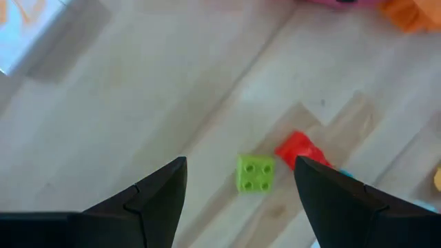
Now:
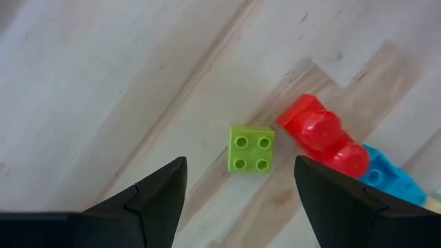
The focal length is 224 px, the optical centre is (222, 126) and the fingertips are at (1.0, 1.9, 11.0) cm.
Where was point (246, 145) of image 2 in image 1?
[253, 170]
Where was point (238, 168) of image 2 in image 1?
[246, 189]
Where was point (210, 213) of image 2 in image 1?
[219, 225]
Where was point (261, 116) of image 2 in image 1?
[263, 147]
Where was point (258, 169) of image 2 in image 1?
[262, 189]
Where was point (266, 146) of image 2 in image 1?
[268, 171]
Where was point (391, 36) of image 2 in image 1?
[361, 87]
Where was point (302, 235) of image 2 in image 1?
[294, 241]
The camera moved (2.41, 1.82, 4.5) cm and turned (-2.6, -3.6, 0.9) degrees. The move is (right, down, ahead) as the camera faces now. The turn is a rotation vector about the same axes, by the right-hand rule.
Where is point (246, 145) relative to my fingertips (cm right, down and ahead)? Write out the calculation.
In image 1: (253, 170)
Lens distortion: small
Corrected for the turn = (253, 170) rotated by (2.6, 3.6, -0.9) degrees = (268, 159)
Parallax in x = 268 - 246 = 22 px
Pixels from centre = 268 - 222 = 46 px
Depth = (focal length · move right - pixels from centre · move ahead) / parallax = (224 · 2.41 - 46 · 4.5) / 22 = (539.84 - 207) / 22 = 332.84 / 22 = 15.1 cm
Right of the camera = (x - centre x) · depth / focal length = (246 - 222) · 15.1 / 224 = 1.6 cm
Down from the camera = (y - centre y) · depth / focal length = (145 - 126) · 15.1 / 224 = 1.3 cm
Offset = (right, down, depth) - fingertips = (1.6, 1.3, 15.1) - (1.0, 1.9, 11.0) = (0.6, -0.6, 4.1) cm
Would closing now pinch that exact spot? no
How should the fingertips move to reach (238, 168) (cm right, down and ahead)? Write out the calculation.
In image 1: (246, 189)
Lens distortion: small
Corrected for the turn = (246, 189) rotated by (2.6, 3.6, -0.9) degrees = (261, 178)
Parallax in x = 261 - 238 = 23 px
Pixels from centre = 261 - 222 = 39 px
Depth = (focal length · move right - pixels from centre · move ahead) / parallax = (224 · 2.41 - 39 · 4.5) / 23 = (539.84 - 175.5) / 23 = 364.34 / 23 = 15.8 cm
Right of the camera = (x - centre x) · depth / focal length = (238 - 222) · 15.8 / 224 = 1.1 cm
Down from the camera = (y - centre y) · depth / focal length = (168 - 126) · 15.8 / 224 = 3.0 cm
Offset = (right, down, depth) - fingertips = (1.1, 3.0, 15.8) - (1.0, 1.9, 11.0) = (0.1, 1.1, 4.8) cm
Would closing now pinch that exact spot? no
